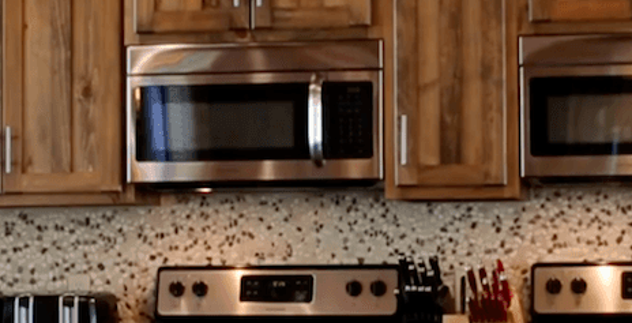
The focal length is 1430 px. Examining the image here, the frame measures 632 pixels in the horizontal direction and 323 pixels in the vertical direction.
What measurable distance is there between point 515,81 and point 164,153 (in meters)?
1.01

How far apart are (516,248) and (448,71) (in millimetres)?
628

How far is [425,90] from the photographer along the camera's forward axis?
3.94 metres

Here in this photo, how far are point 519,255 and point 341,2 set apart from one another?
924mm

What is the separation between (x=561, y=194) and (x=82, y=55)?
146 centimetres

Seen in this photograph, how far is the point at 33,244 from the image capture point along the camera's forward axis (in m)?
4.50

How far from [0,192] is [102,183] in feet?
1.04

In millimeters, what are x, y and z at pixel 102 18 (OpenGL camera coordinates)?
(-609, 408, -4131)

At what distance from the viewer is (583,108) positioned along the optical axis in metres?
3.89

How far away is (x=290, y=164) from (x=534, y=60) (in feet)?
2.40

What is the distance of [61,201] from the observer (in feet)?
13.6

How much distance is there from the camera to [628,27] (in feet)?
12.8

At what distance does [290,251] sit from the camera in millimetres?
4339

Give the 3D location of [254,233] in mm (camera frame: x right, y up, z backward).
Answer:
(-189, -221, -4375)

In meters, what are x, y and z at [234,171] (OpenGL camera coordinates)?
(-0.23, -0.03, -4.04)

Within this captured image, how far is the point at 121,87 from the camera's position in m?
4.11

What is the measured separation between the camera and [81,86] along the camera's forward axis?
4.14 meters

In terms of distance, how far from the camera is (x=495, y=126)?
12.8 feet
